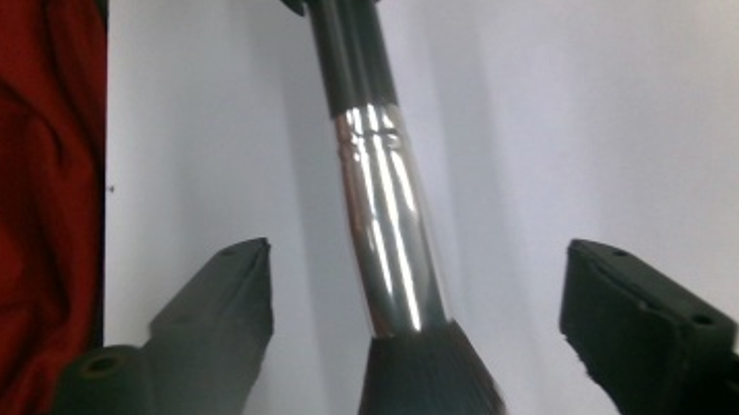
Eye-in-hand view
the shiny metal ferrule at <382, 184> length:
2 in.
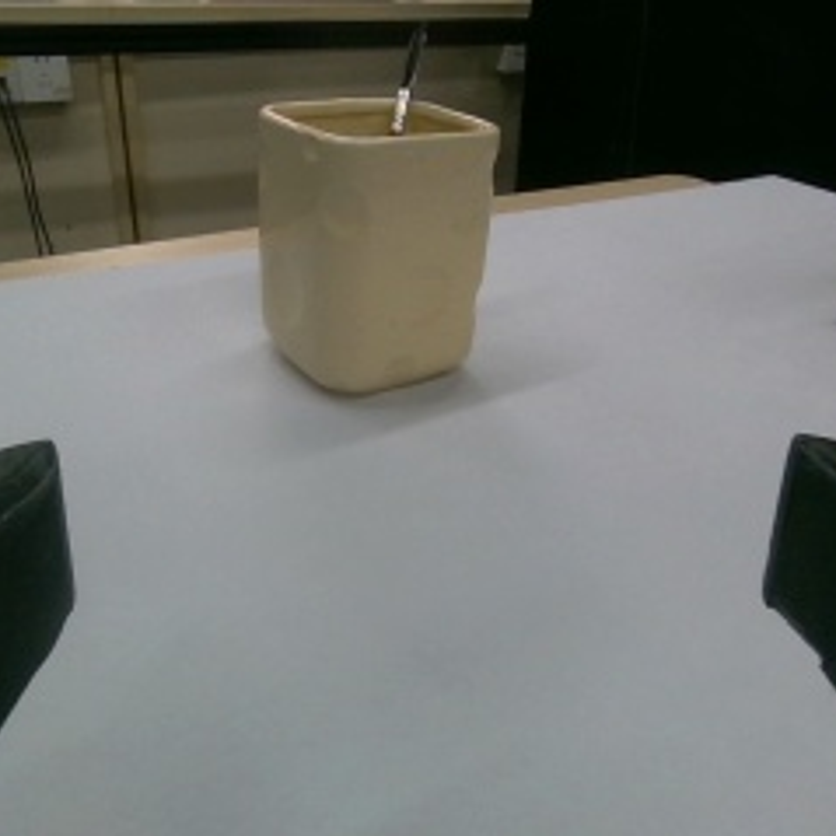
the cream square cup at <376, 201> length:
5 in.
